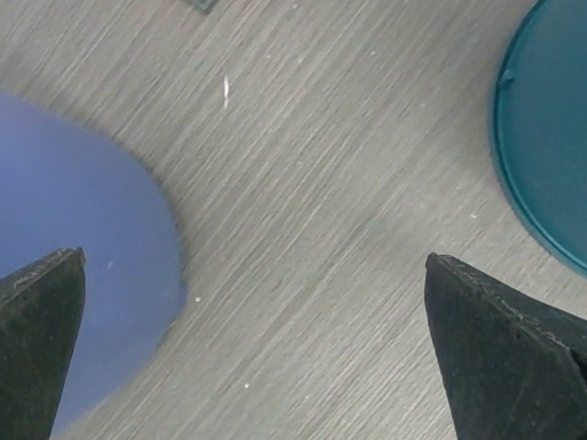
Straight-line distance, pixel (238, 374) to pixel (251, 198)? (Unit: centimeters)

13.1 cm

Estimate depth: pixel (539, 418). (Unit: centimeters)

9.1 cm

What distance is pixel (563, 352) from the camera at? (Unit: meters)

0.084 m

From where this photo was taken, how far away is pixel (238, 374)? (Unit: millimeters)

431 mm

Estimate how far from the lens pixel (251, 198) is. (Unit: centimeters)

43.2 cm

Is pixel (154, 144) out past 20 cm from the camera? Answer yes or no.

yes

